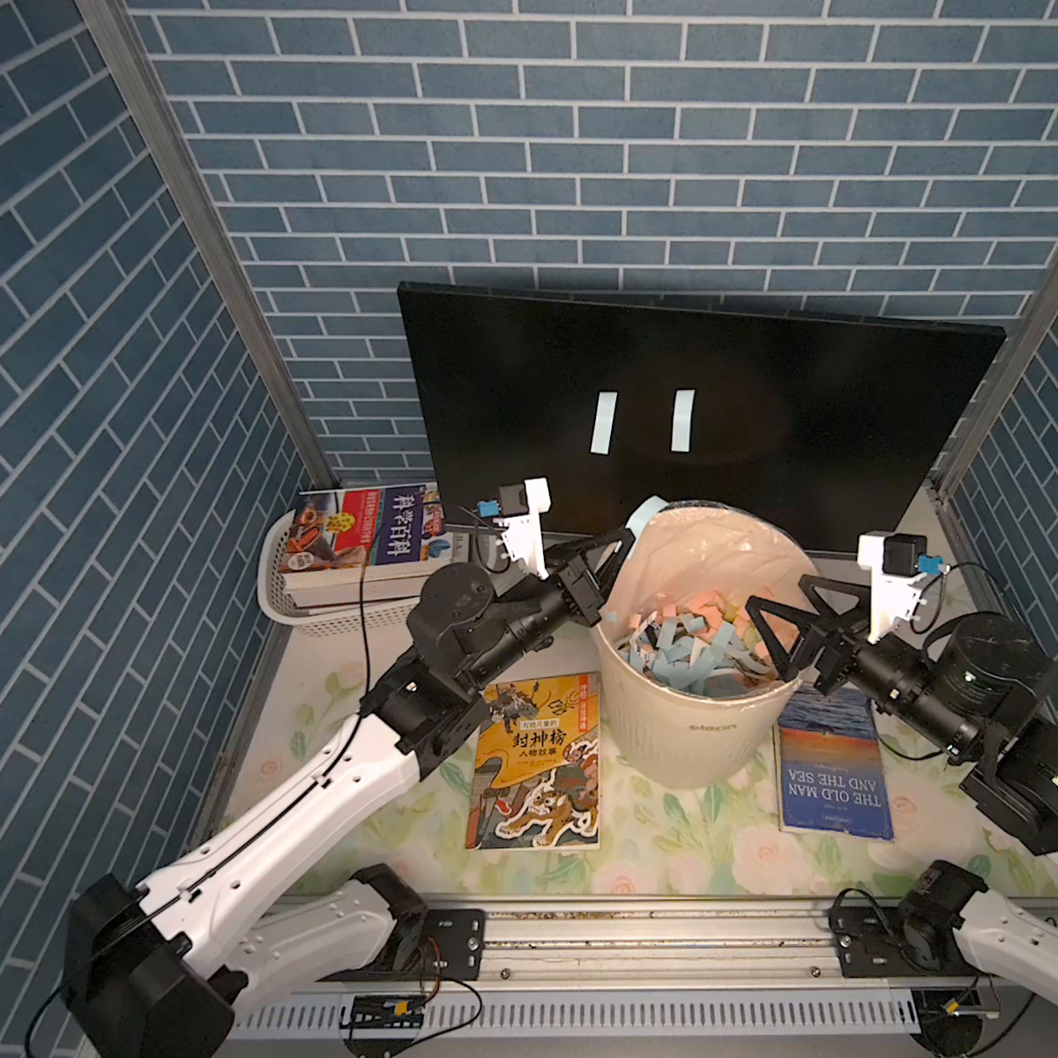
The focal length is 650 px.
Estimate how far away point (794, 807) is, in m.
0.838
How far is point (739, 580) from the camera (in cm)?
86.4
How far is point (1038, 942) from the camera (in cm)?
58.4
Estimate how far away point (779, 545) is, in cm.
76.9
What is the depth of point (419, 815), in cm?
84.6
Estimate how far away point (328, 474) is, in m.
1.226
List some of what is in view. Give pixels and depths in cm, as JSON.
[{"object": "blue sea cover book", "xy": [830, 778], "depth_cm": 86.4}]
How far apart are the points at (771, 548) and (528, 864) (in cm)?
49.3
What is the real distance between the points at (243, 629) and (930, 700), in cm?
94.5
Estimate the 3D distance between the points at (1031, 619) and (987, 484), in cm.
25.1
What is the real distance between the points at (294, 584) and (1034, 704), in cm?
91.2
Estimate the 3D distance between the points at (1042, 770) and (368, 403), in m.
1.056
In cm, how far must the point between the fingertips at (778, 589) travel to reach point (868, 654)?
10.9
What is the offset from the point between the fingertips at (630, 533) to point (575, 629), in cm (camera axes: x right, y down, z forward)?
-5.3, 9.0, -3.5
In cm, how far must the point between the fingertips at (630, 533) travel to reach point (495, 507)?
14.2
